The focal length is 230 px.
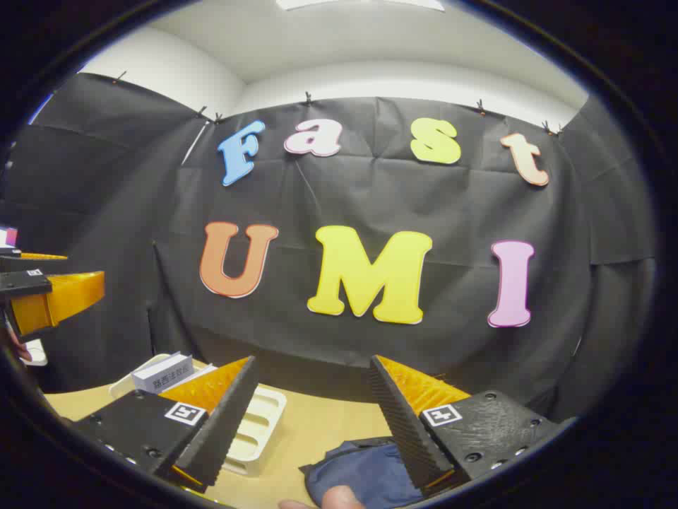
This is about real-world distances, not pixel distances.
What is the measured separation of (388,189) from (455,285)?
41.2 cm

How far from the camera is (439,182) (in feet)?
2.37

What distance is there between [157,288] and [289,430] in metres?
0.93

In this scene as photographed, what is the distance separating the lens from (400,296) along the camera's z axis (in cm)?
67.5

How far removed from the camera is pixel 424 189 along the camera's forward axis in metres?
0.73

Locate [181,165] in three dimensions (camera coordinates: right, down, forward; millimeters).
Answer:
(-780, -555, 917)

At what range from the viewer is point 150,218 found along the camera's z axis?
0.81 m

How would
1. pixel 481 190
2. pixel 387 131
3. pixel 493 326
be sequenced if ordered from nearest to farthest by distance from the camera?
1. pixel 493 326
2. pixel 481 190
3. pixel 387 131

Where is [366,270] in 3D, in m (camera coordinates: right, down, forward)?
(0.088, 0.053, 0.716)

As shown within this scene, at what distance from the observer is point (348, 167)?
80.6cm

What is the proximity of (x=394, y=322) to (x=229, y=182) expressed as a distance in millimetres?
904

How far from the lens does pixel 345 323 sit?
692 mm

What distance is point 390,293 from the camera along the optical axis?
68.5 cm

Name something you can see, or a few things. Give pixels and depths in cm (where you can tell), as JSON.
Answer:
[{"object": "wooden table", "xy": [323, 432], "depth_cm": 47.3}, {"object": "soft blue bag", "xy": [369, 470]}]

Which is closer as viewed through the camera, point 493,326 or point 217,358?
point 493,326

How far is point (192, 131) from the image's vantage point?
0.92 m

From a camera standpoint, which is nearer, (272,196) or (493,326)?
(493,326)

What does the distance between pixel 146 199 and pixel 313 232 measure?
822mm
